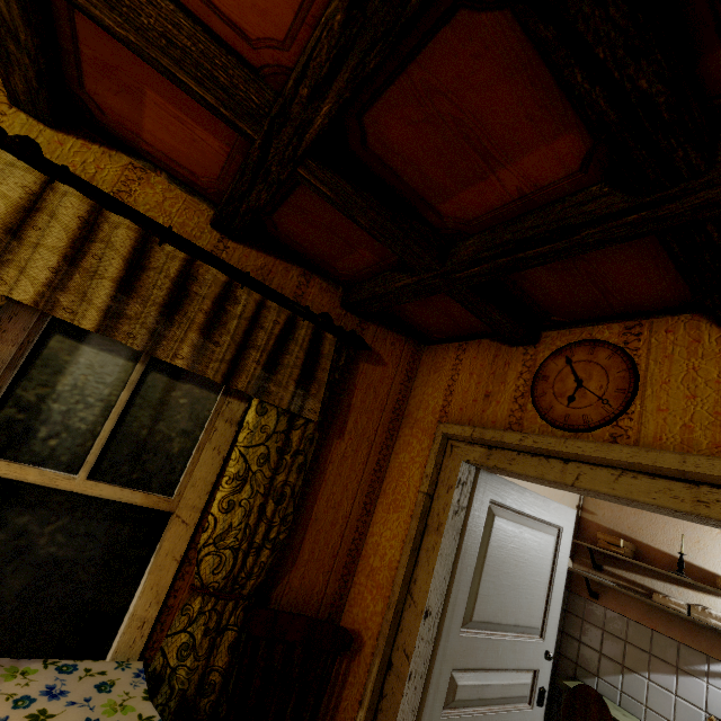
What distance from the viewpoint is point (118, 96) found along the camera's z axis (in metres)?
1.42

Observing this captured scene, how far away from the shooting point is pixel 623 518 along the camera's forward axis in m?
3.49

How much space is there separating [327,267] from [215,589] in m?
1.76

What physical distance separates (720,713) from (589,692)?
32.0 inches

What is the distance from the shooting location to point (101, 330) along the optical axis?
1434 mm

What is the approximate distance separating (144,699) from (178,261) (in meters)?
1.71

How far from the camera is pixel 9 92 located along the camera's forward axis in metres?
1.42

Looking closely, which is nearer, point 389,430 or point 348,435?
point 348,435

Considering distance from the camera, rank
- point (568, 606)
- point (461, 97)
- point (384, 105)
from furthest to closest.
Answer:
point (568, 606)
point (384, 105)
point (461, 97)

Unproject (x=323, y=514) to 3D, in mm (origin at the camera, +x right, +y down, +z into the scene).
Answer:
(-220, 926, 2170)

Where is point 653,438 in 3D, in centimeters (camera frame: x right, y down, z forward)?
(110, 29, 136)

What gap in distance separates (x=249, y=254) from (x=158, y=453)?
1135 mm

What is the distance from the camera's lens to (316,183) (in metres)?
1.34

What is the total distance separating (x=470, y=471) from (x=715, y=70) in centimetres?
176

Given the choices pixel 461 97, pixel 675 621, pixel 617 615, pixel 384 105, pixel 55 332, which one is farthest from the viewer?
pixel 617 615

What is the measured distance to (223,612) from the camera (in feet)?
5.65

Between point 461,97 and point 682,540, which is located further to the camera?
point 682,540

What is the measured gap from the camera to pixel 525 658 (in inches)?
84.7

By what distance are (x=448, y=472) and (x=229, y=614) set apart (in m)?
1.30

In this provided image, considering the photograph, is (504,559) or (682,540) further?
(682,540)

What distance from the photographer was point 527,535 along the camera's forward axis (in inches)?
87.6

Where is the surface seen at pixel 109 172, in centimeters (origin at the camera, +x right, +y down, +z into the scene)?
(-116, -86, 166)

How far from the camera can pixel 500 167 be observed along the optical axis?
1.15m
